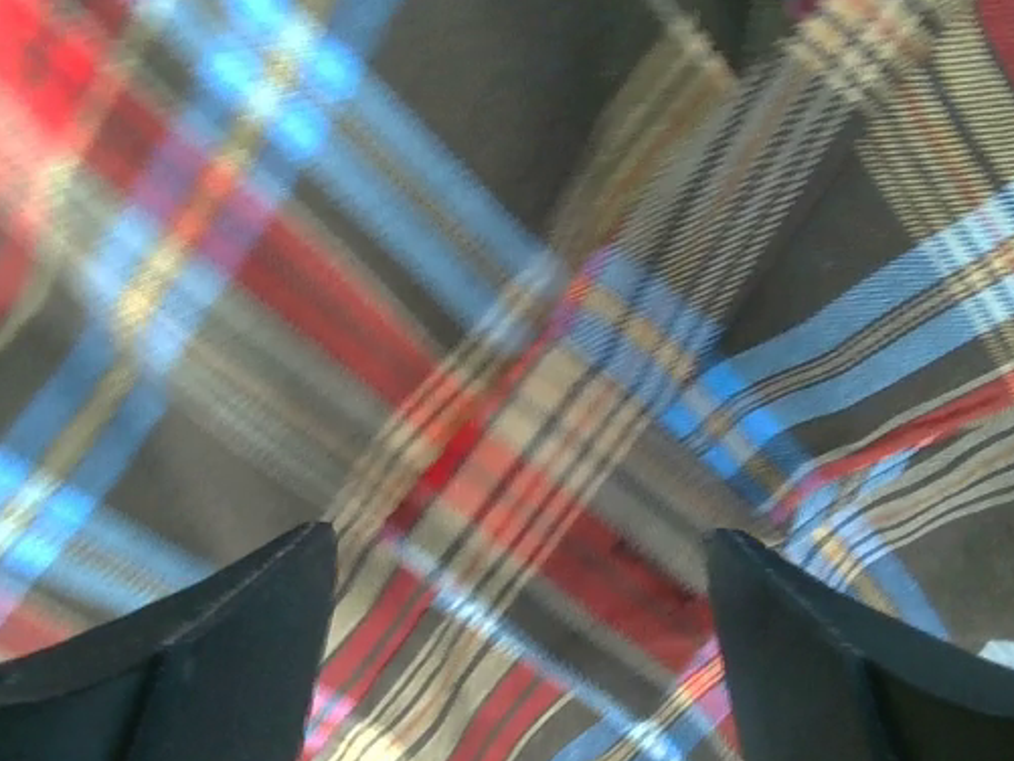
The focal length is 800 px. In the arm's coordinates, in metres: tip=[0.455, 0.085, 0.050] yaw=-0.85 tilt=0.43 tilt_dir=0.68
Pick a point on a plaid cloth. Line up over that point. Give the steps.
Plaid cloth: at (519, 270)
Where the gripper would land: (518, 485)
Gap right in the picture ≈ 0.000 m
Gap up in the picture ≈ 0.047 m
Picture right, in the arm's axes = (cos(yaw), sin(yaw)) = (cos(-0.85), sin(-0.85)) = (0.660, -0.751)
Picture up, in the arm's axes = (-sin(yaw), cos(yaw)) = (0.751, 0.660)
Move = gap right × picture right + gap up × picture up = 0.000 × (0.660, -0.751) + 0.047 × (0.751, 0.660) = (0.035, 0.031) m
Target = tip + move = (0.455, 0.085) + (0.035, 0.031) = (0.490, 0.116) m
Distance to move = √(0.035² + 0.031²) = 0.047 m
Lined up before moving (within 0.02 m)? 0.047 ≥ 0.02, so no
